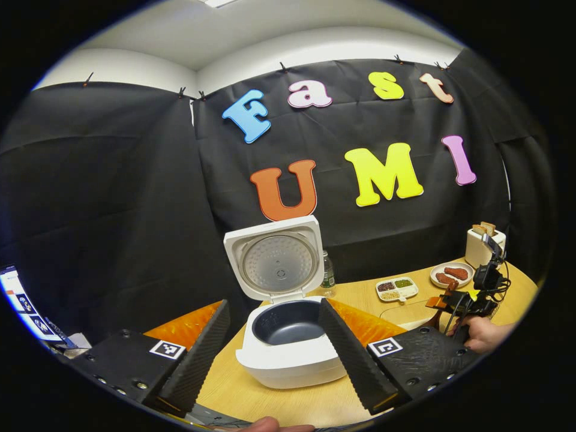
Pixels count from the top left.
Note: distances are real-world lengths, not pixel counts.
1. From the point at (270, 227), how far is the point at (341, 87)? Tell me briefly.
roughly 90.1 cm
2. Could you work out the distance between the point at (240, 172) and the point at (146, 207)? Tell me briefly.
Close to 48.0 cm.
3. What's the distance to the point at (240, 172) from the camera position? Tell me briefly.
About 89.8 cm.
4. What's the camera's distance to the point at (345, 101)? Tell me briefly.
Roughly 75.5 cm from the viewpoint.
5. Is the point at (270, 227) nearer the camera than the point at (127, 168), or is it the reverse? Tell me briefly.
The point at (270, 227) is nearer the lens.
